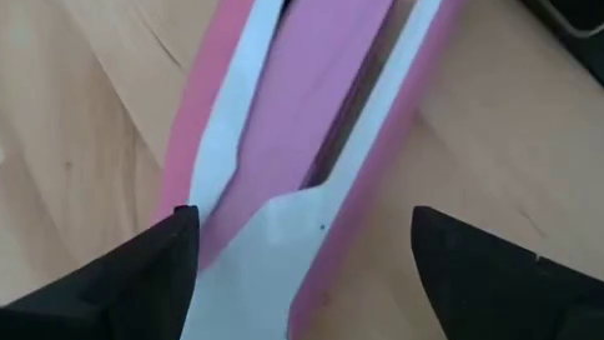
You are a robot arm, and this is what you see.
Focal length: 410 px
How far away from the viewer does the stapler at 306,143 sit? I'd say 116 mm.
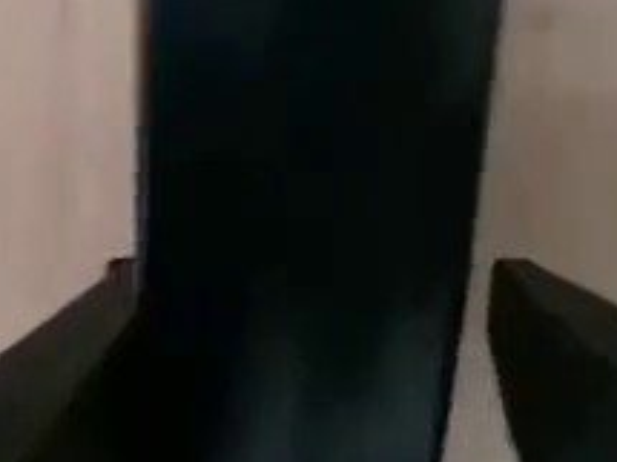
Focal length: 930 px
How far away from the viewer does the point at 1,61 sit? I'd say 121 mm.
